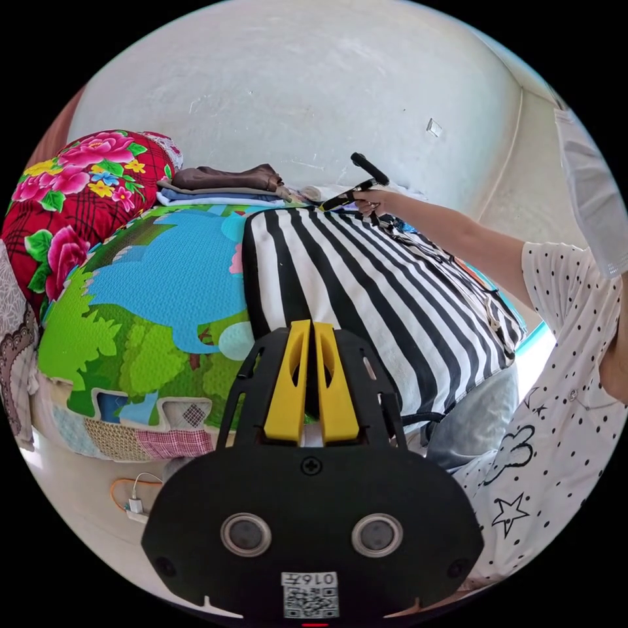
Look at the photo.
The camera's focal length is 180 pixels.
Query: Please give distance of the surface at <406, 261> from the surface at <224, 204>. Round it. Spell it out.
Result: Twenty-nine inches
Query: How far is the surface at <300, 237> located from the surface at <222, 250>? Round it. Spell it out.
Result: Nine inches
Query: In this picture, how far from the camera is the surface at <462, 420>? Round it. Spell it out.
Result: Twenty-one inches
